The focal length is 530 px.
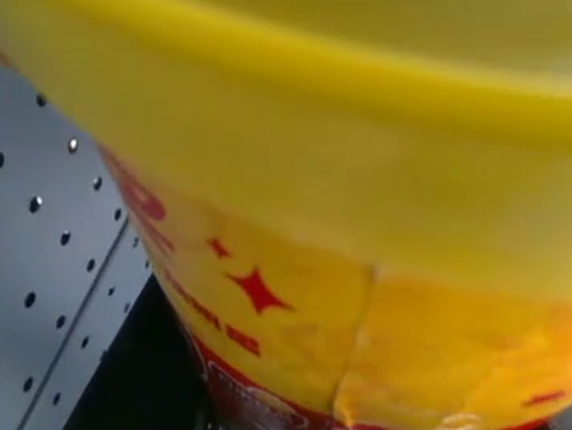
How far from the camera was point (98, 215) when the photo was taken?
0.208 meters

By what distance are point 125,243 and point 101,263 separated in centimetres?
1.5

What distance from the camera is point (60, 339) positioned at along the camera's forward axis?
8.12 inches

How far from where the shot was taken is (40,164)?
0.555ft

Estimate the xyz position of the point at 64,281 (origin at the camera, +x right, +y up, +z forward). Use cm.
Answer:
(-8.4, -2.5, 19.8)

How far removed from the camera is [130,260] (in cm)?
24.6

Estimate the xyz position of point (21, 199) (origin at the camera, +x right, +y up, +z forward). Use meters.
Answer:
(-0.083, 0.005, 0.165)

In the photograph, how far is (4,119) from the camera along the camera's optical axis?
151mm

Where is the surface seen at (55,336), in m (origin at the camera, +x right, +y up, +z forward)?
(-0.089, -0.047, 0.202)

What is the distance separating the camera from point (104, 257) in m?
0.224

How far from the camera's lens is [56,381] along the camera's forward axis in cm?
21.2

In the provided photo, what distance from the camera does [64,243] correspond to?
193mm

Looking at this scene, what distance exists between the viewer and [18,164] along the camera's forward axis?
160 mm
